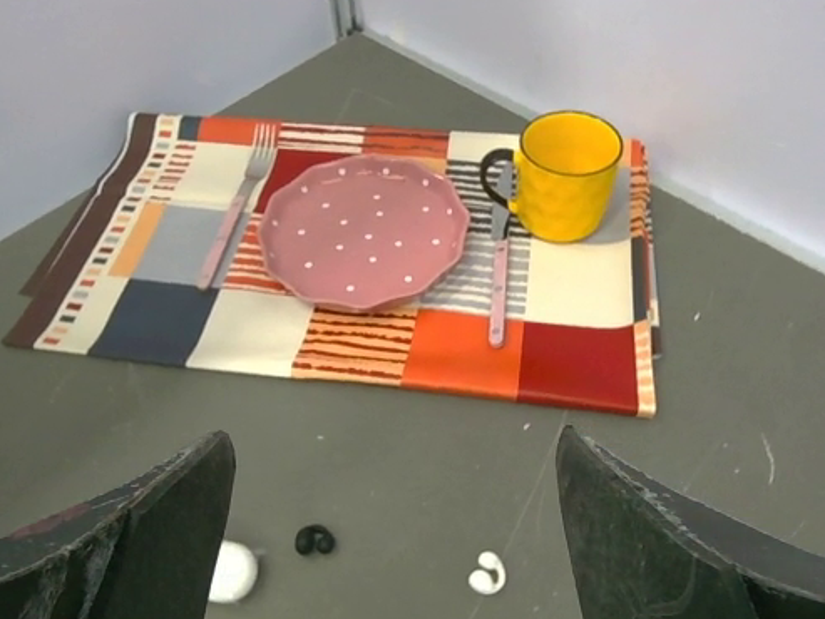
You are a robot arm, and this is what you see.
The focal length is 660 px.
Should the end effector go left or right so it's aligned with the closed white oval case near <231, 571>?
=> left
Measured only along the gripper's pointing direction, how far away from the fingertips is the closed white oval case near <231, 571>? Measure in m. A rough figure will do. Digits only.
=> 0.09
